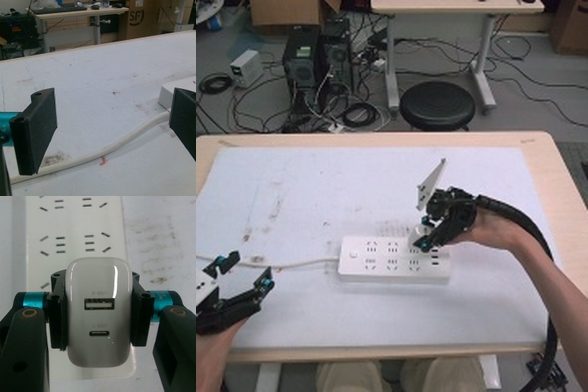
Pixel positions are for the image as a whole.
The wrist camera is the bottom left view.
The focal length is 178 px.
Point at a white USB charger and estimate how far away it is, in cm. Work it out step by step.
Pixel: (99, 310)
Endpoints: (98, 257), (98, 366)
Size in the image = 366 - 257 = 109 px
Real size ~ 5.9 cm
Depth = focal length * real size / size in the image = 178 * 5.9 / 109 = 9.6 cm
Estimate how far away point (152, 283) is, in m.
0.176
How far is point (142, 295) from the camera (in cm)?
8.6
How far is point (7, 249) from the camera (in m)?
0.186
